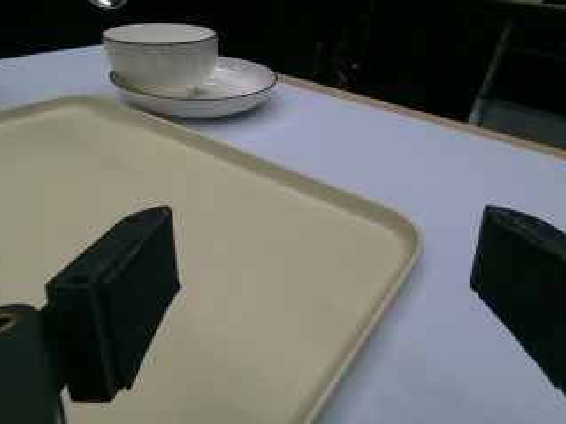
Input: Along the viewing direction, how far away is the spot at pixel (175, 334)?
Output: 0.179 m.
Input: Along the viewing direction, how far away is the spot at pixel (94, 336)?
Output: 0.065 m.
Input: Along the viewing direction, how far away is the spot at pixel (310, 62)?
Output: 1.905 m.
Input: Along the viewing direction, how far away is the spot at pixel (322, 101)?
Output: 0.451 m.
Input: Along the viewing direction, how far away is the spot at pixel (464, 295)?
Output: 0.213 m.
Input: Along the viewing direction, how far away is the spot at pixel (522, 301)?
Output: 0.083 m.
